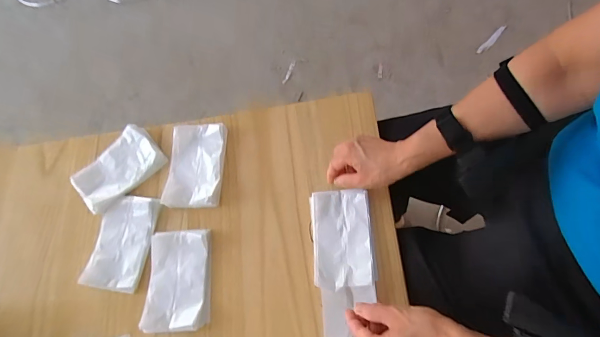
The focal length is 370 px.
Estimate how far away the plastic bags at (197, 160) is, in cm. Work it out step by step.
Edges: (199, 124), (189, 208)
Real span ≈ 13.1 cm
Span in the image = √((199 − 189)² + (208 − 124)²) = 85 px
Distance from the camera = focal length × real span ÷ span in the image = 370 × 13.1 ÷ 85 = 57.0 cm
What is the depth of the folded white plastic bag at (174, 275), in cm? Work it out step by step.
Edges: (174, 231), (174, 332)
Real span ≈ 14.2 cm
Span in the image = 332 − 231 = 101 px
Distance from the camera = focal length × real span ÷ span in the image = 370 × 14.2 ÷ 101 = 52.0 cm
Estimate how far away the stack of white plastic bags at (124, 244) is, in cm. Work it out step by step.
Edges: (137, 196), (105, 289)
Real span ≈ 14.5 cm
Span in the image = √((137 − 105)² + (289 − 196)²) = 98 px
Distance from the camera = focal length × real span ÷ span in the image = 370 × 14.5 ÷ 98 = 54.7 cm
